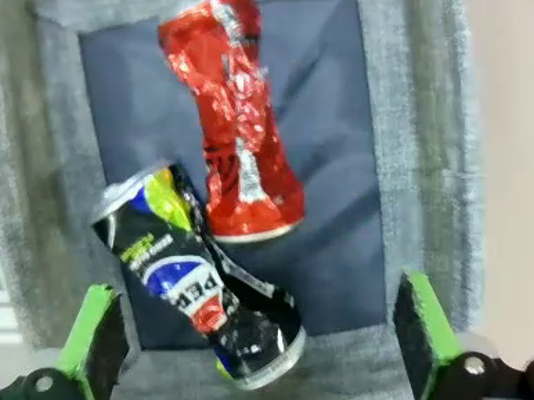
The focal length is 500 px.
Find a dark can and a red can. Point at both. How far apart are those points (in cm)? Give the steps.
Dark can: at (204, 288), depth ≈ 25.2 cm
Red can: at (237, 112), depth ≈ 25.2 cm
Gap in the image plane ≈ 9.1 cm
Depth gap = 25.2 − 25.2 = 0.0 cm
Straight-line distance = √(gap in the image plane² + depth gap²) = √(9.1² + 0.0²) = 9.1 cm
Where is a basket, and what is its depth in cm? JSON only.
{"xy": [10, 93], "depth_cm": 23.0}
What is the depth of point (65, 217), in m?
0.288
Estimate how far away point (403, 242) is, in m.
0.288
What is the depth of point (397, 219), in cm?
28.6
